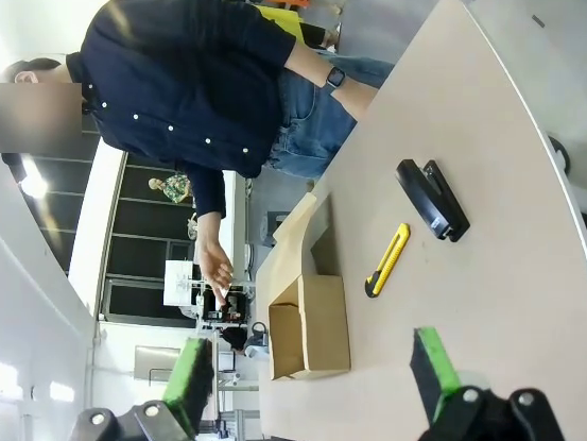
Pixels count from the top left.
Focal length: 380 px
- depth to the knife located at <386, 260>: 22.6in
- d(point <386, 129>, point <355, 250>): 9.0in
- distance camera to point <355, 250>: 27.5in
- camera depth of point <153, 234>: 265.0in
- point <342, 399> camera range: 26.3in
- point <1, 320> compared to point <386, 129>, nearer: point <386, 129>
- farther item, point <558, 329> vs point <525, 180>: point <525, 180>
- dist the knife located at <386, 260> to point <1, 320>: 123.0in
